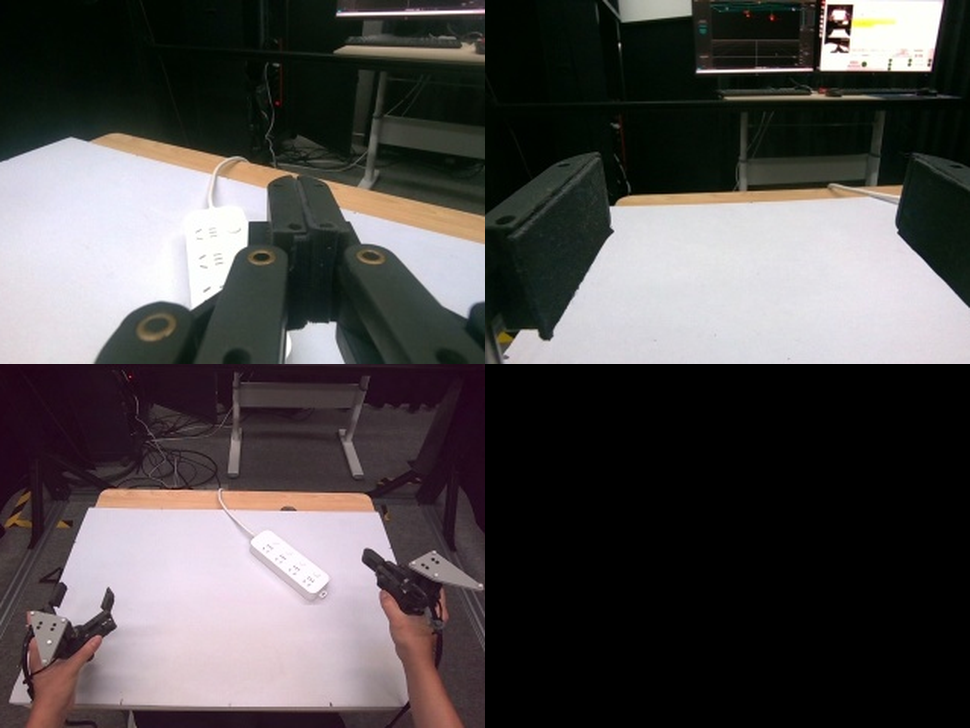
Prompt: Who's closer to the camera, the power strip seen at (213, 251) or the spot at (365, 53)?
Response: The power strip seen at (213, 251) is closer to the camera.

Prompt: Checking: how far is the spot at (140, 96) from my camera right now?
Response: Depth: 1.60 m.

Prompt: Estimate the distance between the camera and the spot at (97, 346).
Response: Its depth is about 0.27 m.

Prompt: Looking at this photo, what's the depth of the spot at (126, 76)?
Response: 1.58 m.

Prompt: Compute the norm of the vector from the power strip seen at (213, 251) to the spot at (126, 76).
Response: roughly 1.48 m

